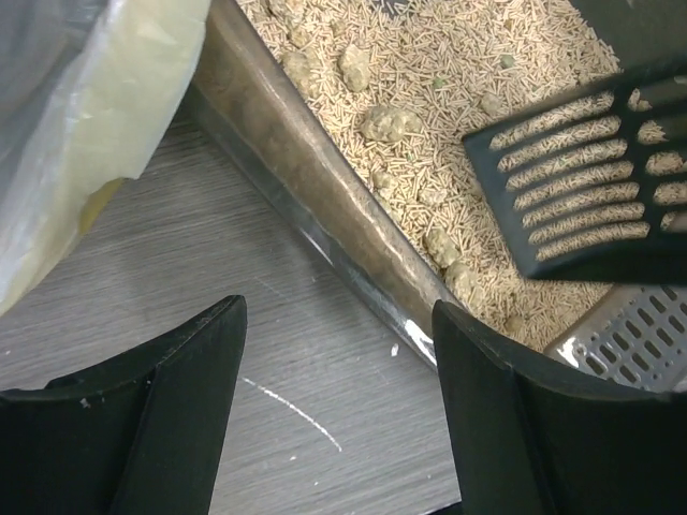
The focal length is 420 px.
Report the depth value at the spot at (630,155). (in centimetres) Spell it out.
eighteen centimetres
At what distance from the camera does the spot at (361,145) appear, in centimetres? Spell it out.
twenty-three centimetres
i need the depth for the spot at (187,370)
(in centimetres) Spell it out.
nine centimetres
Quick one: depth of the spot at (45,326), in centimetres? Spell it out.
twenty-three centimetres
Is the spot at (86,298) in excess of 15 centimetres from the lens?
yes
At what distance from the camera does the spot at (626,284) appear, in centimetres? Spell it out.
twenty centimetres
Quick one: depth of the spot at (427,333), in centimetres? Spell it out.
twenty centimetres
